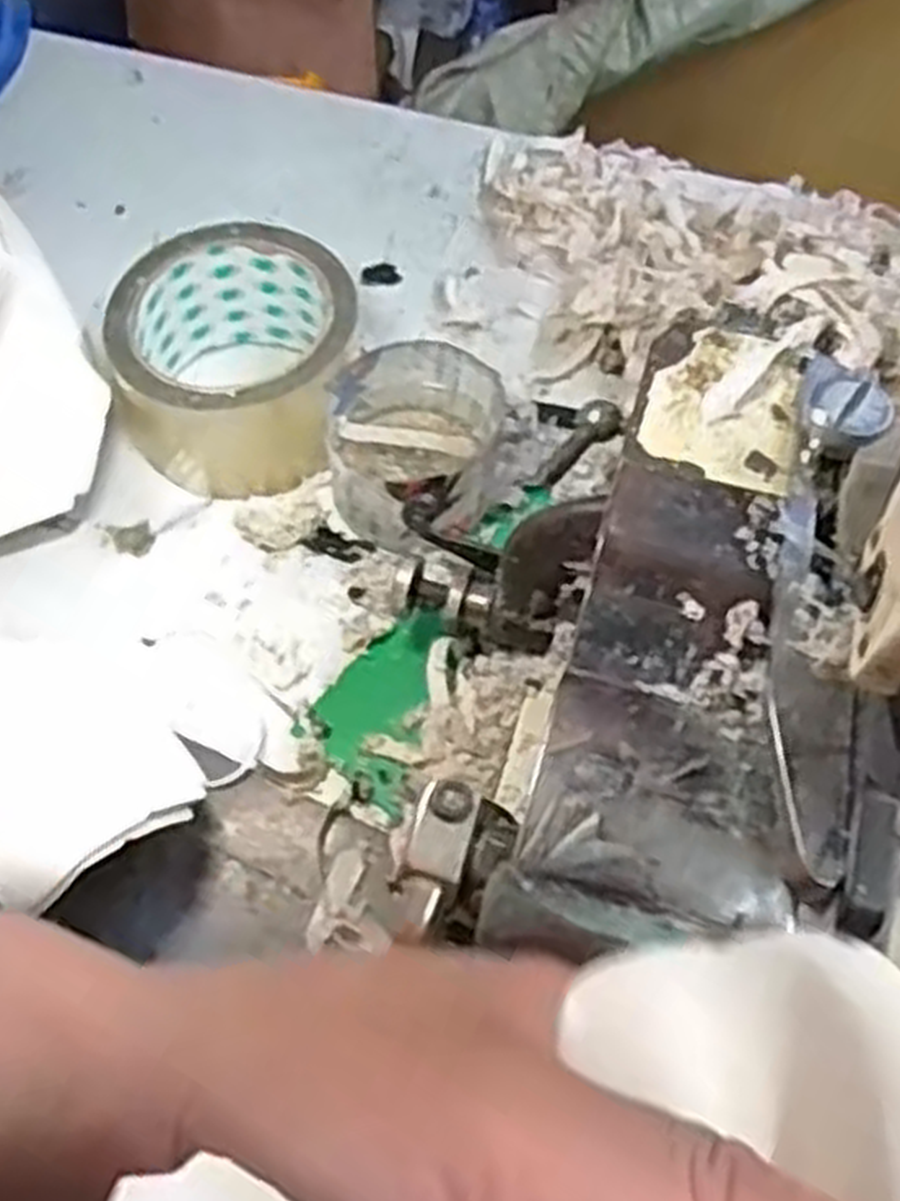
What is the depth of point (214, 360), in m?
0.434
